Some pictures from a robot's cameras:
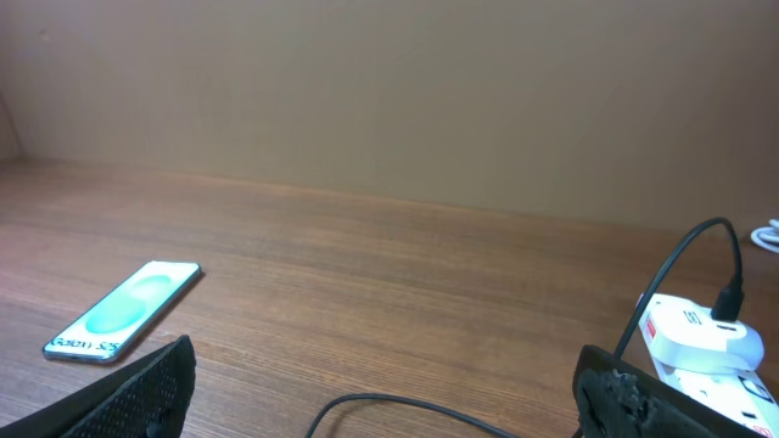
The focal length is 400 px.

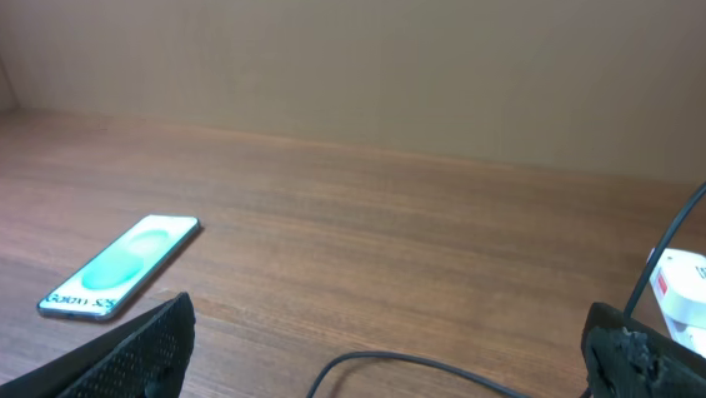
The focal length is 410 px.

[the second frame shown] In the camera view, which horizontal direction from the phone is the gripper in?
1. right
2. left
1

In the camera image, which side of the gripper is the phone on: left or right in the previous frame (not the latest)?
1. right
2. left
2

